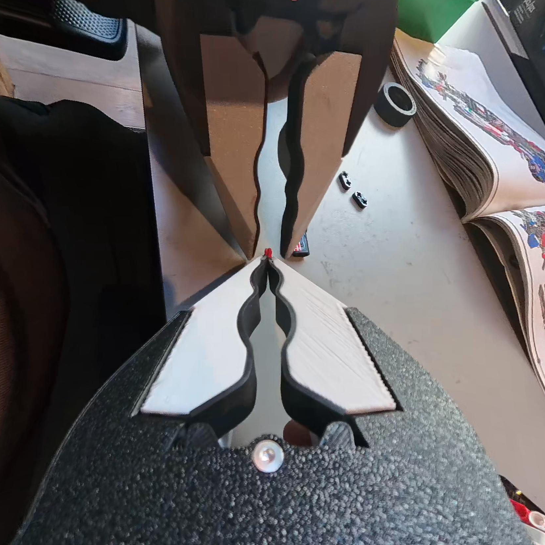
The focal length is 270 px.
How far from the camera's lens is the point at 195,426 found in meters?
0.057

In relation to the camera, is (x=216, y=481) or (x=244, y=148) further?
(x=244, y=148)

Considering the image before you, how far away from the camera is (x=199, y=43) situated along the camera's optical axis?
0.102m

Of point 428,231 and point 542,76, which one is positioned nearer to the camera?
point 428,231

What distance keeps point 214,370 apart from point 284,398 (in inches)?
0.90

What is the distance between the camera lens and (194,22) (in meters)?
0.099

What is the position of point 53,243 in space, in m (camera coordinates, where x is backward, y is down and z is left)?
(-0.204, -0.021, 0.169)

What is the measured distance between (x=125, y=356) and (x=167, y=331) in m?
0.151

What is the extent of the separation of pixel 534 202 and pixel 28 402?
1.536 ft

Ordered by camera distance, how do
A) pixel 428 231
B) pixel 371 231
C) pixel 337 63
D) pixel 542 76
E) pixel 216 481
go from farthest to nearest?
pixel 542 76, pixel 428 231, pixel 371 231, pixel 337 63, pixel 216 481

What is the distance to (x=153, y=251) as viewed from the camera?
0.803 ft

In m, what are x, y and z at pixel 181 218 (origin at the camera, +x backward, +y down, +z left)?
(-0.164, -0.032, 0.056)

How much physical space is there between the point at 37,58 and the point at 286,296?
4.405 ft

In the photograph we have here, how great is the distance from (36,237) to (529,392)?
0.405 m

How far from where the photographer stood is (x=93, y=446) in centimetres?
5.4

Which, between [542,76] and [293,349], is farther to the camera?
[542,76]

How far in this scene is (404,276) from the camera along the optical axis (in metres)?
0.215

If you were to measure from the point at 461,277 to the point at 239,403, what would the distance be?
9.85 inches

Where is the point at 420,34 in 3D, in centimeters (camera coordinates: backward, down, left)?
(-35.8, -30.0, -18.7)

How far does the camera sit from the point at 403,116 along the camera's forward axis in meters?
0.271

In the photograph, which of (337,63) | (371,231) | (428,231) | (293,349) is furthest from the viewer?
(428,231)

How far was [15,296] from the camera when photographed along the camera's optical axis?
15.0cm

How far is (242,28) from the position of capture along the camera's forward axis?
0.346 ft
